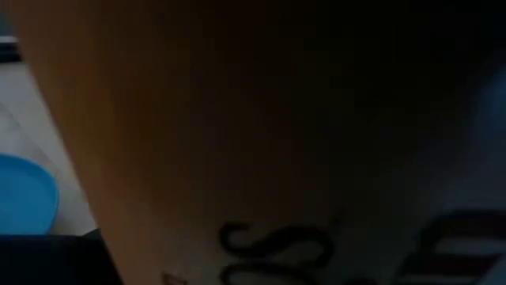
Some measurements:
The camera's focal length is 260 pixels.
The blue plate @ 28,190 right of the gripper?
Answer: No.
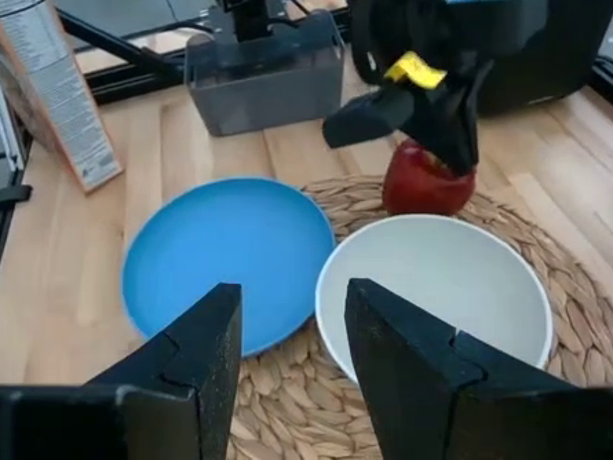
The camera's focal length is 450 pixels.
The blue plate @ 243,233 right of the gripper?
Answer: No.
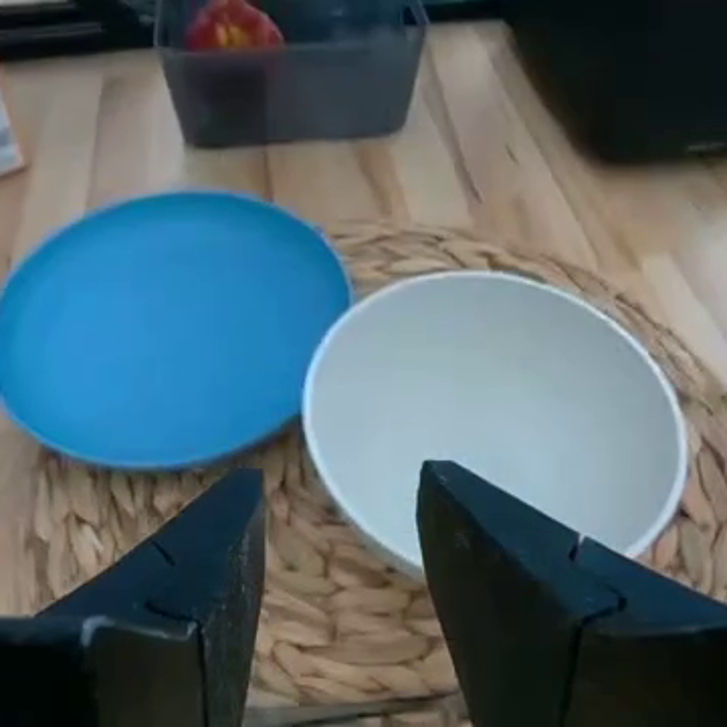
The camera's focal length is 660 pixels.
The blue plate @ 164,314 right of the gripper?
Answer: No.
